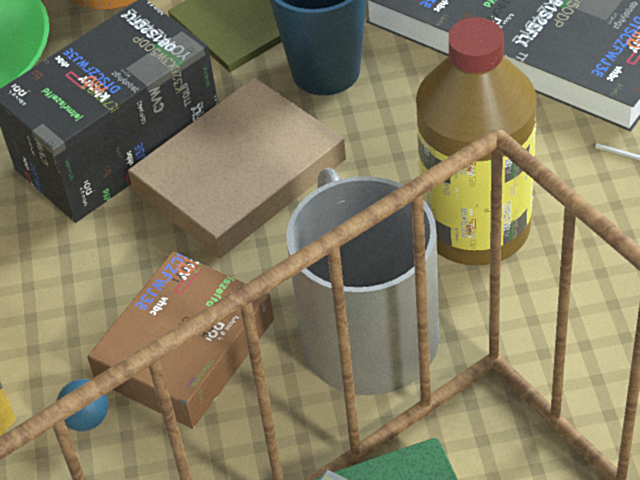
### Determine whether the tile at 230,28 or the bottle at 460,118 is closer to the camera. Answer in a sentence.
Out of the tile at 230,28 and the bottle at 460,118, closest to the camera is the bottle.

### Is point 414,319 less than 500 mm away from where the picture was taken? (yes/no)
No

### What's the distance to the box at 105,106 from the camera position? Answer in a sentence.
The box at 105,106 is at a depth of 962 mm.

